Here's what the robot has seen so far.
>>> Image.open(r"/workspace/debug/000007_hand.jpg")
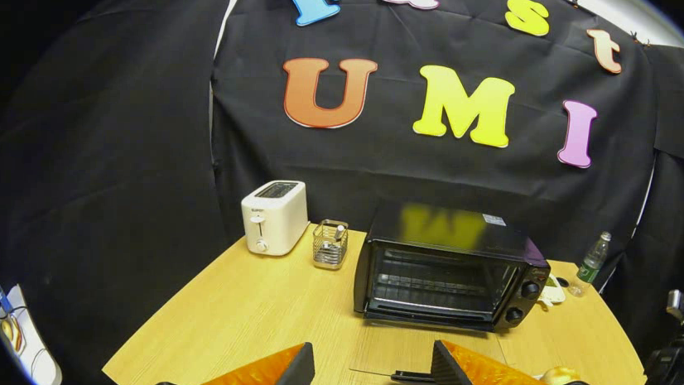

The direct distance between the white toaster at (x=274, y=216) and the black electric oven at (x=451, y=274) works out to 431 millimetres.
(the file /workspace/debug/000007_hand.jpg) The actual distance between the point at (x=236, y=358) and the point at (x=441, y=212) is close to 505 millimetres.
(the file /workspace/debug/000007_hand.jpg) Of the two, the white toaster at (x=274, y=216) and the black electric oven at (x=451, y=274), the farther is the white toaster.
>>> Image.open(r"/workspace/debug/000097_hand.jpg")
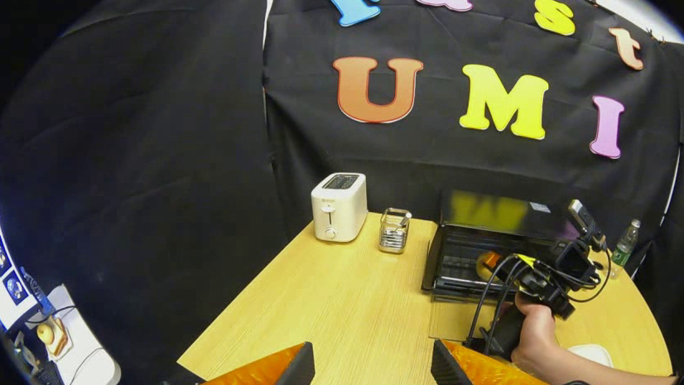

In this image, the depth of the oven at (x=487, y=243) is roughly 430 millimetres.
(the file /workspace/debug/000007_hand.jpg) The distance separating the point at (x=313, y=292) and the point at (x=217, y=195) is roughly 624 millimetres.
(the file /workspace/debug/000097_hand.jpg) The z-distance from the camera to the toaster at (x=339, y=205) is 692 millimetres.
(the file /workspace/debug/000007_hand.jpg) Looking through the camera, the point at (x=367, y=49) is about 792 millimetres away.
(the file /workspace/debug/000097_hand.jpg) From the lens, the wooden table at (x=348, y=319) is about 459 millimetres away.
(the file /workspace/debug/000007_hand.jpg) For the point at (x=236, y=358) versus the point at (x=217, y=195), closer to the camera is the point at (x=236, y=358).
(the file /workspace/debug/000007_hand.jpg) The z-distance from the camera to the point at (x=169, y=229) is 741 millimetres.
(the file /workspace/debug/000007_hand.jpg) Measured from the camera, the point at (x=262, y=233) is 639 millimetres away.
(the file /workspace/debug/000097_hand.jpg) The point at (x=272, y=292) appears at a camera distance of 547 millimetres.
